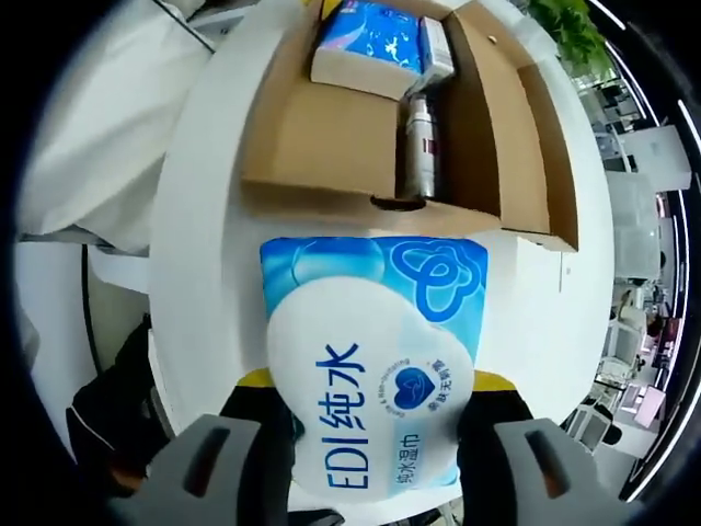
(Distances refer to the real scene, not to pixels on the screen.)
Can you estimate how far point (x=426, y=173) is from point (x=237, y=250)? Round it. roughly 0.17 m
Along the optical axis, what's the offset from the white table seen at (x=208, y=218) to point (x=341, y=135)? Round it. roughly 0.03 m
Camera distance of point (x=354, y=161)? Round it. roughly 0.19 m
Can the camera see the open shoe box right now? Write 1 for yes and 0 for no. 1
